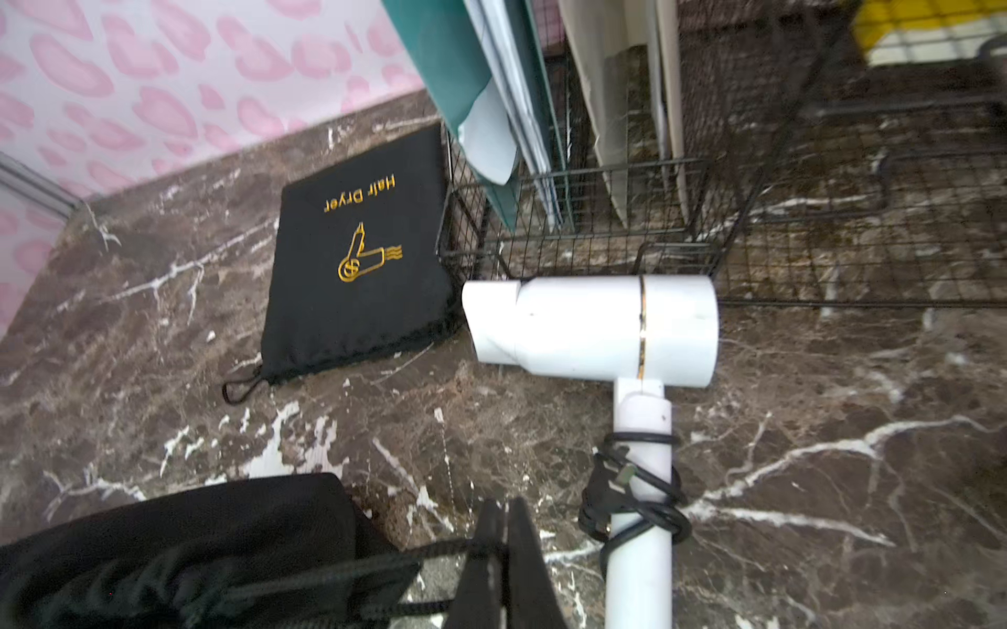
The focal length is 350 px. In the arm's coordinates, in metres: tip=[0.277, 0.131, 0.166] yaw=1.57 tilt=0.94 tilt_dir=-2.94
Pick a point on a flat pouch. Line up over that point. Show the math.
Flat pouch: at (360, 260)
Going straight down, the gripper lands at: (565, 505)
Gap right in the image ~ -0.195 m
Gap up in the image ~ 0.212 m
Image right, in the arm's axes = (cos(yaw), sin(yaw)) = (cos(1.57), sin(1.57)) = (0.001, 1.000)
Image up, in the arm's axes = (-sin(yaw), cos(yaw)) = (-1.000, 0.001)
Move = gap right * image right + gap up * image up = -0.195 * (0.001, 1.000) + 0.212 * (-1.000, 0.001) = (-0.212, -0.195) m
New position = tip + move = (0.277, 0.131) + (-0.212, -0.195) = (0.065, -0.064) m
Distance to move = sqrt((-0.212)**2 + (-0.195)**2) = 0.288 m
Lined up before moving (within 0.02 m)? 0.288 >= 0.02, so no
